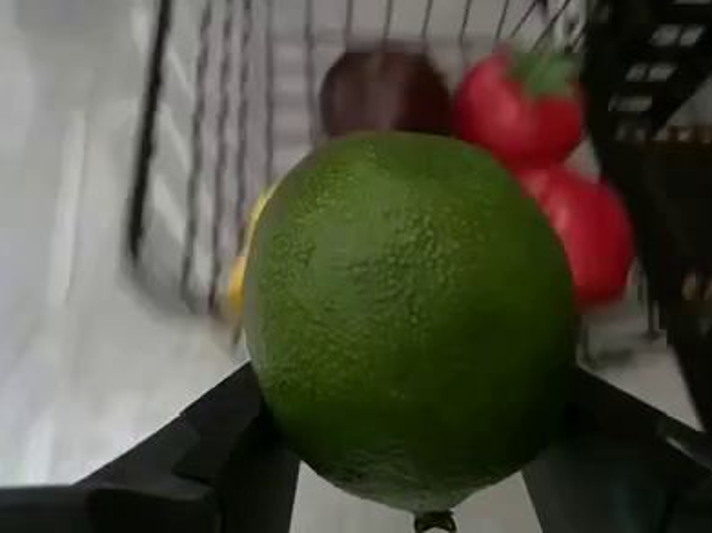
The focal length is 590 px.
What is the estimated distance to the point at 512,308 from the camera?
2.74 inches

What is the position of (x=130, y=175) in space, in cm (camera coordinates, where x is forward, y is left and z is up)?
(31.3, 12.0, 4.8)

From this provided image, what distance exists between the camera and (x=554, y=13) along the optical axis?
1.308 ft

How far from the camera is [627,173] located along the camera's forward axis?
351 millimetres

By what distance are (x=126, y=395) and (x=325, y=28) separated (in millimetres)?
263

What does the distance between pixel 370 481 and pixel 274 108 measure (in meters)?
0.301

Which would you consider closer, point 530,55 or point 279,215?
point 279,215

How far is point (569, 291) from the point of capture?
0.078 m

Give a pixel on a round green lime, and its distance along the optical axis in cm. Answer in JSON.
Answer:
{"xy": [412, 317], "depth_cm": 6.7}

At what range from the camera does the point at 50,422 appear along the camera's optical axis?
0.244 metres

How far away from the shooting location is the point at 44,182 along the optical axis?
30.5 centimetres

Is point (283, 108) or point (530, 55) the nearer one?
point (530, 55)

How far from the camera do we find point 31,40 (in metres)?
0.355

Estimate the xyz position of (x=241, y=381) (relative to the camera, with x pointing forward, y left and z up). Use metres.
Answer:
(0.087, 0.017, -0.017)

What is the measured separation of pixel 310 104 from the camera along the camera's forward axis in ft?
1.149

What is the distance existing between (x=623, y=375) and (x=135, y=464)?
0.890ft

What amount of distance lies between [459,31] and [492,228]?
0.367 metres

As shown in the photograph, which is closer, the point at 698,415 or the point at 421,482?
the point at 421,482
